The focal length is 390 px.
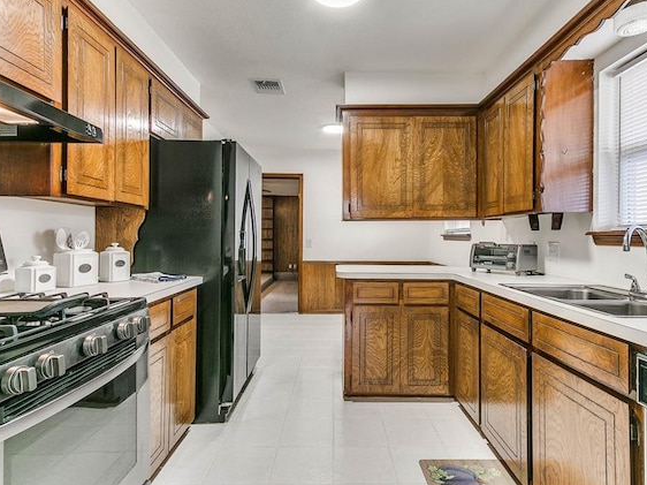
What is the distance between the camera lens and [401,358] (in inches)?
111

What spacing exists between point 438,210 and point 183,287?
2.01 m

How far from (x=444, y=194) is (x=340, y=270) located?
1.07 m

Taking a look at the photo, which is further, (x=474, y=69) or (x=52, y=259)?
(x=474, y=69)

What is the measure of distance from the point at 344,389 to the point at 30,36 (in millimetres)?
2619

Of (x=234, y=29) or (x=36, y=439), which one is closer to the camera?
(x=36, y=439)

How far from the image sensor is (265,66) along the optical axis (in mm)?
3113

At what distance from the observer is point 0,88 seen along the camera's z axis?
1113 mm

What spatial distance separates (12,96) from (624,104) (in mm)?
2636

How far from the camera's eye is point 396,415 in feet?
8.47

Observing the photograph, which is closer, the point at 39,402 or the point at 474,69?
the point at 39,402

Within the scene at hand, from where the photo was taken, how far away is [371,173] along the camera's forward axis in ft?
10.2

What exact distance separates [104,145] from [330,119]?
2.92 meters

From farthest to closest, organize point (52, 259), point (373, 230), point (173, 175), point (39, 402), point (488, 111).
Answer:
1. point (373, 230)
2. point (488, 111)
3. point (173, 175)
4. point (52, 259)
5. point (39, 402)

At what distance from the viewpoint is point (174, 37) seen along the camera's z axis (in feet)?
8.88

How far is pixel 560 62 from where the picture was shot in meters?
2.06

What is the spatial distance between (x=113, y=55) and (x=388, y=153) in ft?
6.42

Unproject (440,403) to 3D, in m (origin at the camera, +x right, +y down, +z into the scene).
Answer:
(0.84, 1.15, 2.75)

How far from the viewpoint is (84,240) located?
204cm

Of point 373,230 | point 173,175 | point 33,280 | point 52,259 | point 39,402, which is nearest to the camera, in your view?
point 39,402

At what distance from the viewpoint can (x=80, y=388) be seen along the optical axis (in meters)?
1.14

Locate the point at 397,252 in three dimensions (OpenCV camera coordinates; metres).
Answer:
(1.17, 0.16, 6.01)

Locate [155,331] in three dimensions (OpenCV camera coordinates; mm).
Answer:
(-796, 423, 1889)
